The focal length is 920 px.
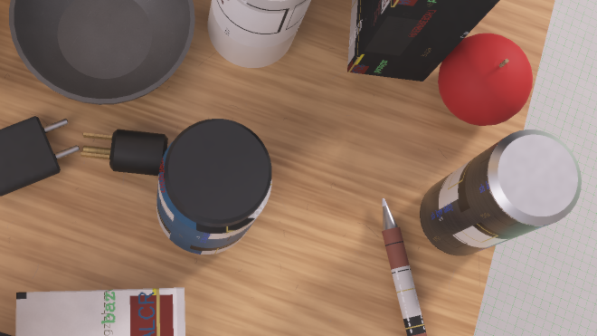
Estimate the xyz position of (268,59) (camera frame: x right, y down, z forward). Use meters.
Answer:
(-0.020, -0.072, 0.614)

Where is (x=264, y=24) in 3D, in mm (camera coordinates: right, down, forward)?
(-20, -85, 548)

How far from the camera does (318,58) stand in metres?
0.636

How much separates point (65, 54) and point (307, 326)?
237mm

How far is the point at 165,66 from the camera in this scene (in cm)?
59.7

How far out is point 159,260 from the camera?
0.587m

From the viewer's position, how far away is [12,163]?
57.0 centimetres

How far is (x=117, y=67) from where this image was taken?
607 millimetres

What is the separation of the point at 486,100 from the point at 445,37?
5.7 cm

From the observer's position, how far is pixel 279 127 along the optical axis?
24.42 inches

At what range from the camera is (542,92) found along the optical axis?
1404mm

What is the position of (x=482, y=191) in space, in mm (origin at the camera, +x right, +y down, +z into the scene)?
(100, 13, 506)

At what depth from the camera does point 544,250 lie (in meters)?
1.348

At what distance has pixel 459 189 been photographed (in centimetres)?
54.0

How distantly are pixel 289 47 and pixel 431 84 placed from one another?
0.104 metres
